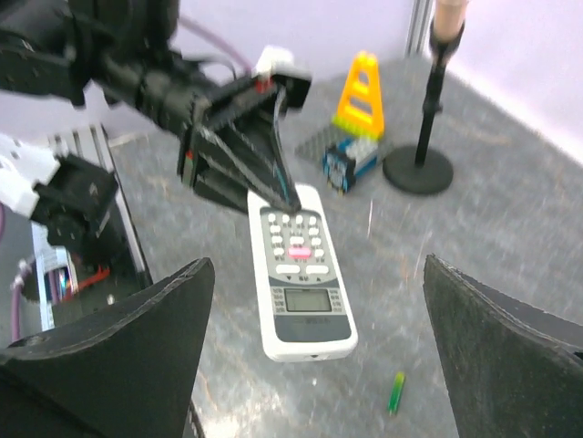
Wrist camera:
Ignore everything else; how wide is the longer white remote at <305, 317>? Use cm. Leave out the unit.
5.3
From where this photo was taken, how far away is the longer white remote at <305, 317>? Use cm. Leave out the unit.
22.3
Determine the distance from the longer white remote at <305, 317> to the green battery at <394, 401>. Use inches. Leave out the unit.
9.9
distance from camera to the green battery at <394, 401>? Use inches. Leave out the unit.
16.3
